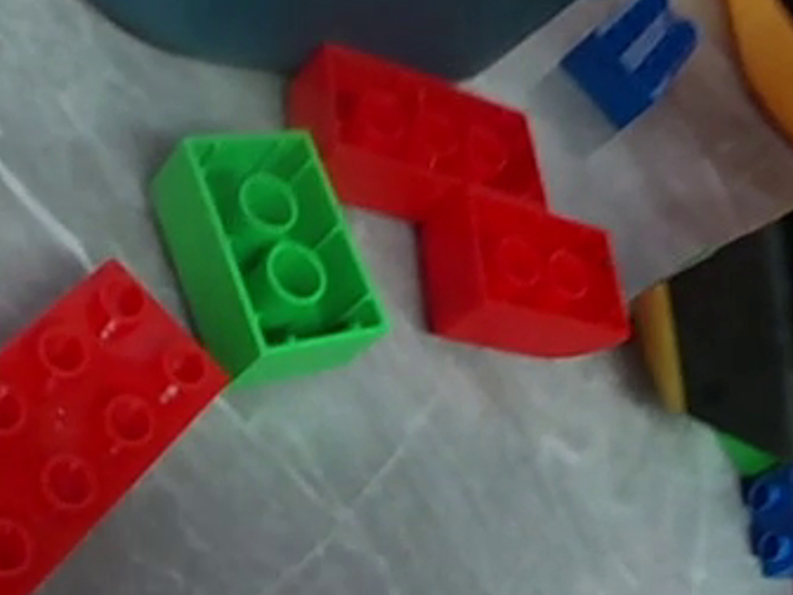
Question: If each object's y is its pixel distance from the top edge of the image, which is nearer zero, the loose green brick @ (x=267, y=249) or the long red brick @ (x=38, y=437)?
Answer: The loose green brick.

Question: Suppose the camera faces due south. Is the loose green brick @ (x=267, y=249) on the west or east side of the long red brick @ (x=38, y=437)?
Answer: West.

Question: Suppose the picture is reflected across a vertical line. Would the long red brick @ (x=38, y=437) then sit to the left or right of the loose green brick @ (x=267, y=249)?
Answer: Right.

